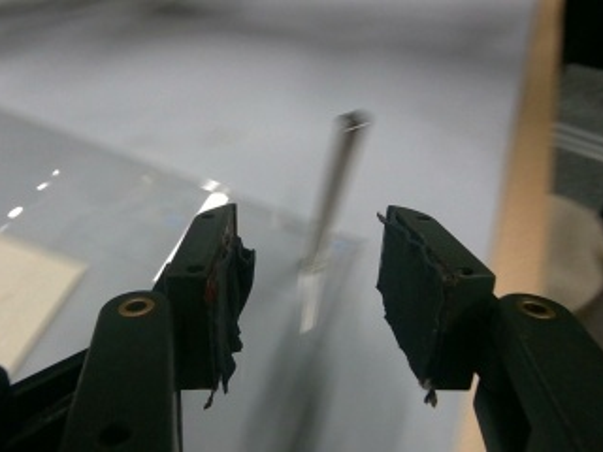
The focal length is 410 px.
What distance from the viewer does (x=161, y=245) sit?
0.508ft

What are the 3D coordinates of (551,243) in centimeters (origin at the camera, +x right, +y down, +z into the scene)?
(15.1, 1.1, 25.9)

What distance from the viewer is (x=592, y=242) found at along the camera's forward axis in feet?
0.86

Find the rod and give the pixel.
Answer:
(336,189)

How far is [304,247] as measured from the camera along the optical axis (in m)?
0.16

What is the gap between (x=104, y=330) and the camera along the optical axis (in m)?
0.06

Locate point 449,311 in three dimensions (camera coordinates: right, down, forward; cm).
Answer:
(2.6, 1.5, 7.4)

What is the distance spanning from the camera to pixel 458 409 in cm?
13.1

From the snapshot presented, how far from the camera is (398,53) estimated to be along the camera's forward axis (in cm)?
24.4

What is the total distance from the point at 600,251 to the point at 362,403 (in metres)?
0.21

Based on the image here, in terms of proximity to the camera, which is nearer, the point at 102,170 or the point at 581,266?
the point at 102,170

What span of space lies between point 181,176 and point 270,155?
41 mm

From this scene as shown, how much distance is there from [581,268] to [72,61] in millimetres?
314

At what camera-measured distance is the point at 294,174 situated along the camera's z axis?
0.598 ft

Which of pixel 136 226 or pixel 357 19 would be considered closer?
pixel 136 226

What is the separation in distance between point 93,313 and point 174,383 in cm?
10.0

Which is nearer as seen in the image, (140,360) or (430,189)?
(140,360)

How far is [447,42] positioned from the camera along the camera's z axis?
0.26m
